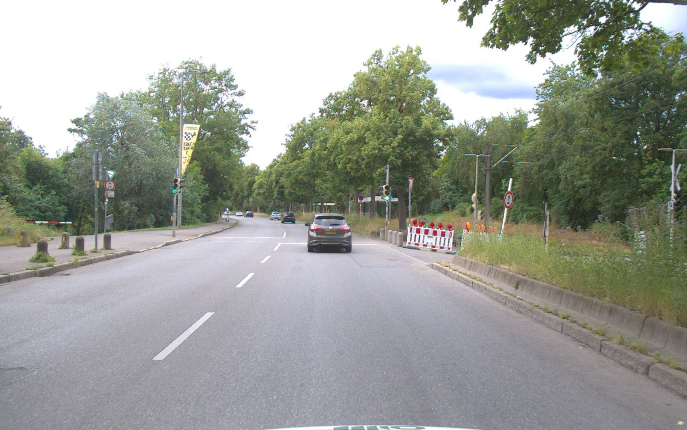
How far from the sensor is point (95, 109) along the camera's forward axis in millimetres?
44995

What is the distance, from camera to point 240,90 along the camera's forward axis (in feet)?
202

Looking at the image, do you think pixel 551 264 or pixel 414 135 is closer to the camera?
pixel 551 264

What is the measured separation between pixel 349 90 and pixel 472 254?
3296cm

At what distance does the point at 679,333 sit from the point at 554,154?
42.5 metres

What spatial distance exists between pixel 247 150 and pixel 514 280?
56.2 meters

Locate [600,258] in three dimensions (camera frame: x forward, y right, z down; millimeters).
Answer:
(8673, 3780, 678)

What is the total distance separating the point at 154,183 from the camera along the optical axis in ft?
152

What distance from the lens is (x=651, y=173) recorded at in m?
38.7

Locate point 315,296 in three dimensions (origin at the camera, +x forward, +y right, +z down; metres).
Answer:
(10.85, -0.63, 1.53)

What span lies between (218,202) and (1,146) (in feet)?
129

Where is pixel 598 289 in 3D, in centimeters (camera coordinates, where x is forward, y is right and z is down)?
(826, 356, 106)

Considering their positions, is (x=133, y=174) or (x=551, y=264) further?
(x=133, y=174)

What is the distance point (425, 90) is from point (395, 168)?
16.8ft

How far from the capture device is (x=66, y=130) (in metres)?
52.7

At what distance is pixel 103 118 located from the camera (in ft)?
146

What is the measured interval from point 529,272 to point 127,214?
4032 centimetres

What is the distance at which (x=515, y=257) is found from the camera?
11697 mm

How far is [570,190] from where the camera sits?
150 ft

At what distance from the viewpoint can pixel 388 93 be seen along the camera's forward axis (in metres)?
37.6

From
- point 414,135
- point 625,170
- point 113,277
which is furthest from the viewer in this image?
point 625,170

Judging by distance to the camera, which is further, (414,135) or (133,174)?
(133,174)

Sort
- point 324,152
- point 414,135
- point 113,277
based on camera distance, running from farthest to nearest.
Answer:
point 324,152 → point 414,135 → point 113,277
